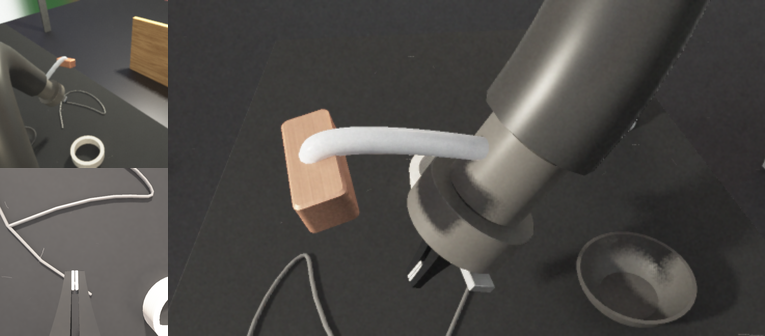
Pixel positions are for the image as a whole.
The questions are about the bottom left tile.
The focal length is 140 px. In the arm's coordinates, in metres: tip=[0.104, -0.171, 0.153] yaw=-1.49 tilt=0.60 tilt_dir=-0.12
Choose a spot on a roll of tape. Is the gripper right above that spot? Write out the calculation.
Roll of tape: at (159, 300)
Where the gripper would land, going straight down: (68, 255)
Gap right in the image: about 0.116 m
Gap up in the image: about -0.062 m
Image right, in the arm's axes = (cos(yaw), sin(yaw)) = (cos(-1.49), sin(-1.49)) = (0.081, -0.997)
Image up, in the arm's axes = (-sin(yaw), cos(yaw)) = (0.997, 0.081)
Move = gap right * image right + gap up * image up = 0.116 * (0.081, -0.997) + (-0.062) * (0.997, 0.081) = (-0.052, -0.121) m
Goal = tip + move = (0.104, -0.171) + (-0.052, -0.121) = (0.052, -0.292) m
Length of the move = sqrt((-0.052)^2 + (-0.121)^2) = 0.132 m
Lined up (within 0.02 m)? 0.132 >= 0.02, so no
